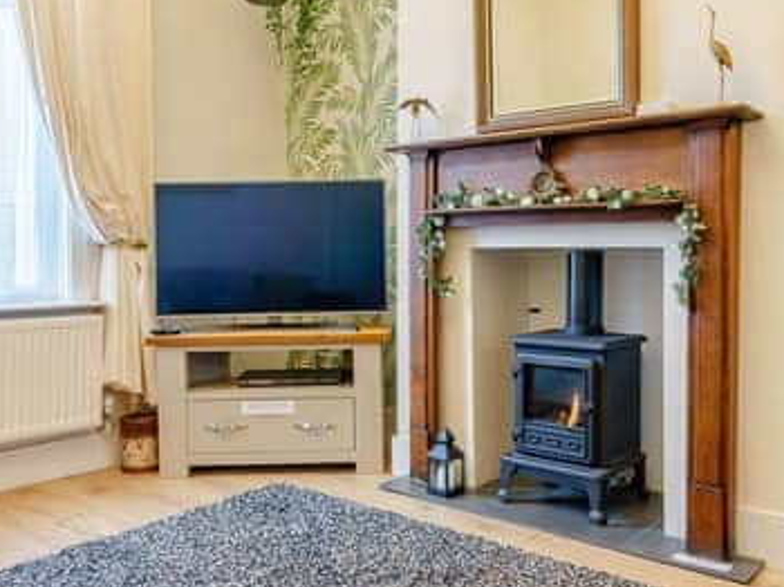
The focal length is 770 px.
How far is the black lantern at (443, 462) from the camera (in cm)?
298.0
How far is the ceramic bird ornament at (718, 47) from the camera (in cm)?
238.2
